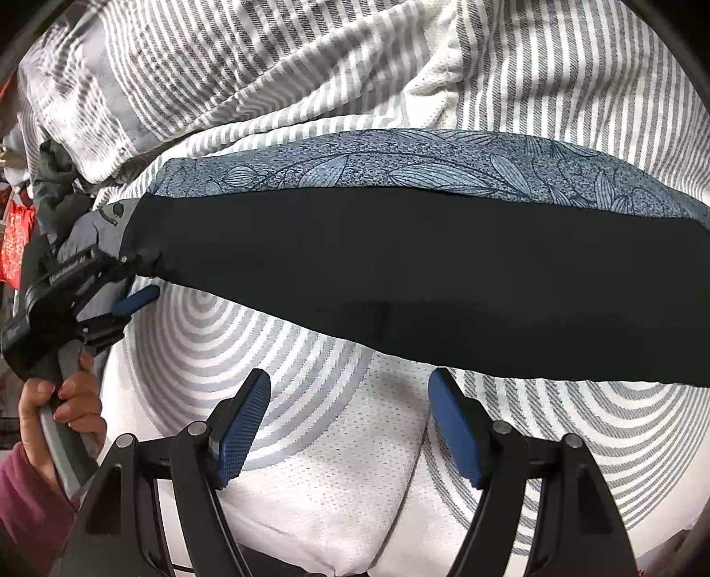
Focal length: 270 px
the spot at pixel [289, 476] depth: 19cm
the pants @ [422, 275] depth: 17cm
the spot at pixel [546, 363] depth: 14cm
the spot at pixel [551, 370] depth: 14cm
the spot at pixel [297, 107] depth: 23cm
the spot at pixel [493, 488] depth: 5cm
